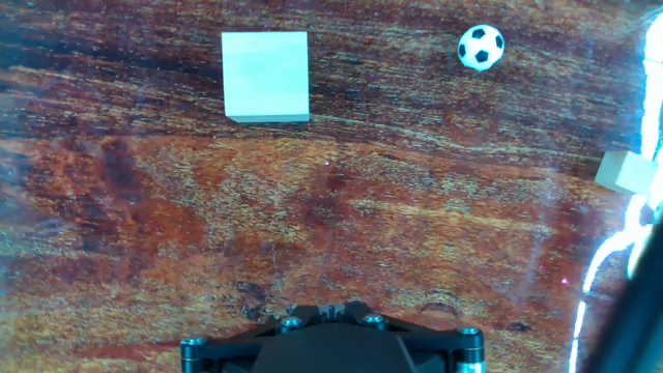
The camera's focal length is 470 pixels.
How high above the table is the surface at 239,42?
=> Its height is 6 cm.
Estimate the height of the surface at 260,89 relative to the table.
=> It's 6 cm up.
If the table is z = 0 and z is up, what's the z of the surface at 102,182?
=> Its height is 0 cm.
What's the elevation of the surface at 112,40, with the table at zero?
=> It's 0 cm up.
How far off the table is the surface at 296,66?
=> It's 6 cm up.
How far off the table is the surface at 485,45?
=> Its height is 3 cm.
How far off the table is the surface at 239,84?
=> It's 6 cm up.
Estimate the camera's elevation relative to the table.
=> The camera is at 41 cm.
